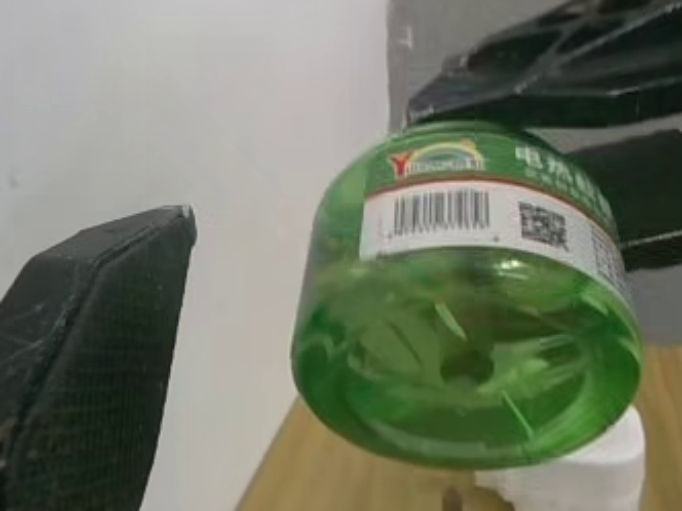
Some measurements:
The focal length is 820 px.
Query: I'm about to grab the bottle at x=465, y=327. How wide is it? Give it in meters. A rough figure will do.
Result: 0.04 m
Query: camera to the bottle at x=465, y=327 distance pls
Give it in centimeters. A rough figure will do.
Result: 10 cm
